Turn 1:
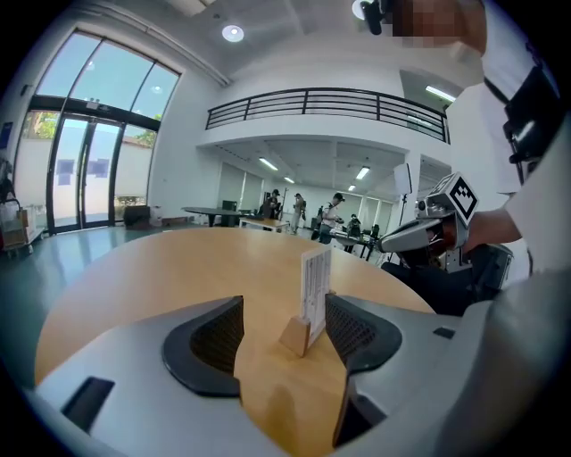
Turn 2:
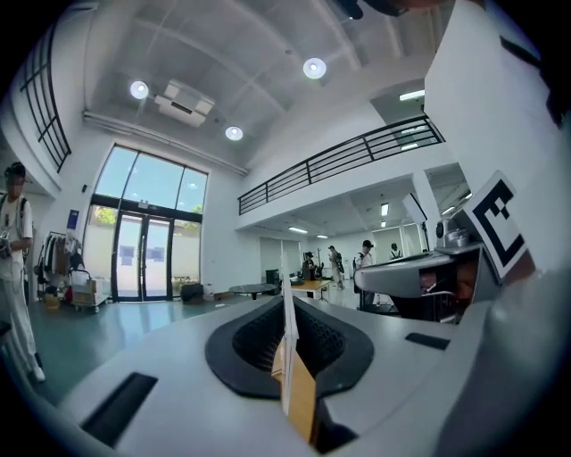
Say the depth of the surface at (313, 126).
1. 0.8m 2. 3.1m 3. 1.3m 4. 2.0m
2. 3.1m
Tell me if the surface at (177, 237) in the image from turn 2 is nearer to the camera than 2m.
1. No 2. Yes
1. No
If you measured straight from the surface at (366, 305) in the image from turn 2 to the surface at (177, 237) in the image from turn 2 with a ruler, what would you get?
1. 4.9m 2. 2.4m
1. 4.9m
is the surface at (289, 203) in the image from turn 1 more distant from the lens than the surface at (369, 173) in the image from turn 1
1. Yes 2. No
1. Yes
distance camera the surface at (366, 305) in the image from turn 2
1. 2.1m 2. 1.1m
1. 2.1m
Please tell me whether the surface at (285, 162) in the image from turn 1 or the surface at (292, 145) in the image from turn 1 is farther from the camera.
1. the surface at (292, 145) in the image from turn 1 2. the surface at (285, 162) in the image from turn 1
2. the surface at (285, 162) in the image from turn 1
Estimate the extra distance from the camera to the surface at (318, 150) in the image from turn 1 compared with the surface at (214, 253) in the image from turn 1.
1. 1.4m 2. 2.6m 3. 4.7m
2. 2.6m
